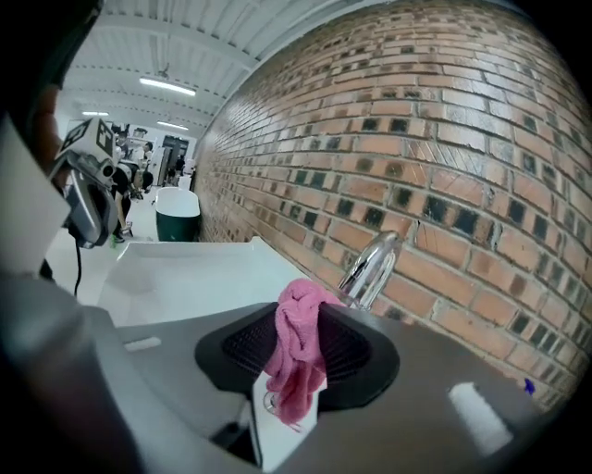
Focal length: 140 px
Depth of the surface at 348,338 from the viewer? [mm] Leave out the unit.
67

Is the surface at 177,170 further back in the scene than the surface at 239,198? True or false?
True

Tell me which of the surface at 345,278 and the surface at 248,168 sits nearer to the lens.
surface at 345,278

